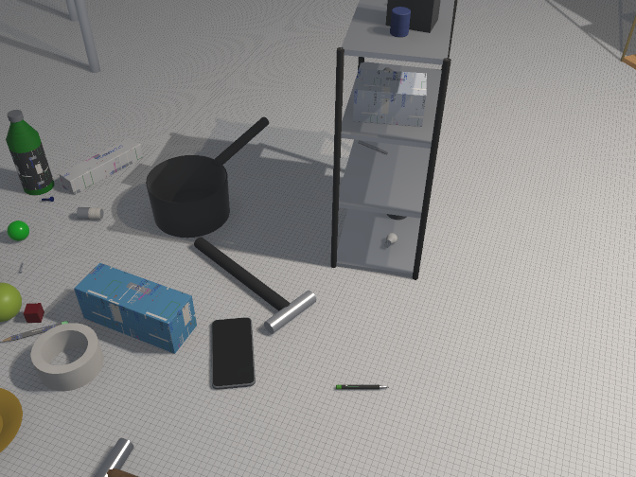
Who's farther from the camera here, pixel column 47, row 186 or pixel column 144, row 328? pixel column 47, row 186
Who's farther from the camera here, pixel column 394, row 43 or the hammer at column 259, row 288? hammer at column 259, row 288
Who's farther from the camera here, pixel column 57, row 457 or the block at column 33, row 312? block at column 33, row 312
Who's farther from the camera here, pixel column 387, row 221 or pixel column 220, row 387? pixel column 387, row 221
